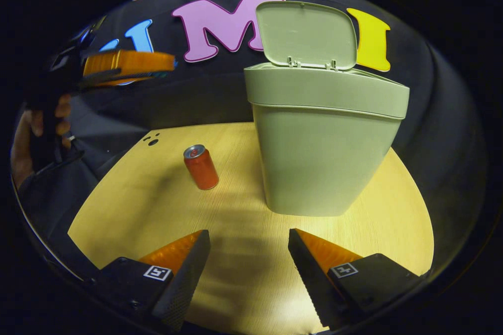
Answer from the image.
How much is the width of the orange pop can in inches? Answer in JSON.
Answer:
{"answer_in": 2.4}
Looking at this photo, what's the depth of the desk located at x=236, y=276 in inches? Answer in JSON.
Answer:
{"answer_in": 8.6}
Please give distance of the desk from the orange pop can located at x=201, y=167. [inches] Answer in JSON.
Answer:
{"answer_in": 10.4}
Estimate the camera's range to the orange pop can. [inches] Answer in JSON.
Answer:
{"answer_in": 13.7}
